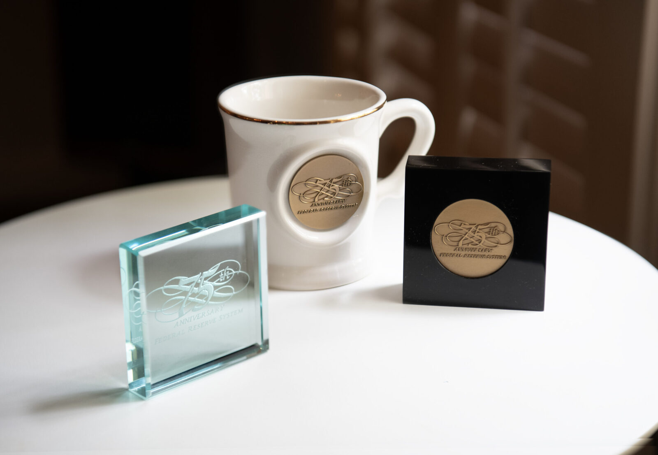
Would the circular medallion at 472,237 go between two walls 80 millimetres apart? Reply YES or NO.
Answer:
YES
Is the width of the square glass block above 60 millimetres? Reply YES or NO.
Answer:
YES
